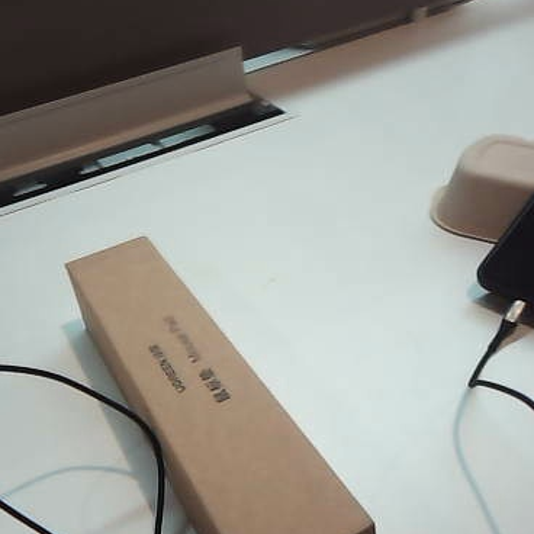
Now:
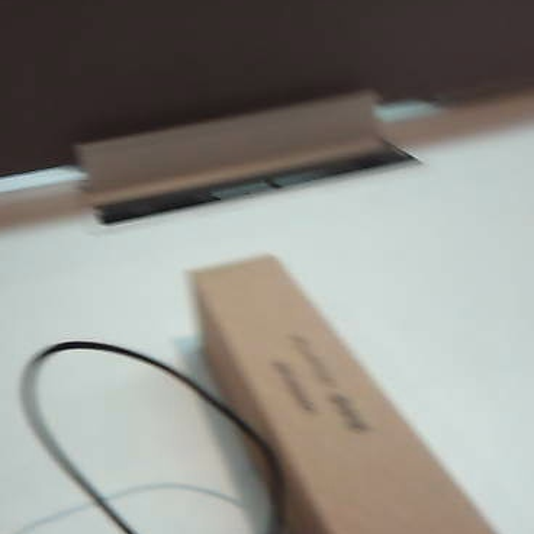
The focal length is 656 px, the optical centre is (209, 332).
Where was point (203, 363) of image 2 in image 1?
[91, 345]
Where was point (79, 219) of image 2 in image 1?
out of view
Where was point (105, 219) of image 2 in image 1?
out of view
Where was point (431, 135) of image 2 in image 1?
[297, 84]
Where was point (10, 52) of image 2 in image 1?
out of view
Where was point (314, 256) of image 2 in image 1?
[190, 222]
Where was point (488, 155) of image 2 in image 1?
[348, 100]
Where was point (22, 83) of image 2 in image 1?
out of view
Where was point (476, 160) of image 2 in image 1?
[337, 105]
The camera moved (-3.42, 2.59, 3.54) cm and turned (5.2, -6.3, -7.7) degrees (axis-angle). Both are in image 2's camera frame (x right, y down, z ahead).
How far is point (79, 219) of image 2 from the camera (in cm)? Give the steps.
In image 1: out of view, so can't triangulate
Depth ≈ 71.5 cm
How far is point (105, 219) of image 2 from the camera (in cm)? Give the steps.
In image 1: out of view, so can't triangulate
Depth ≈ 71.1 cm
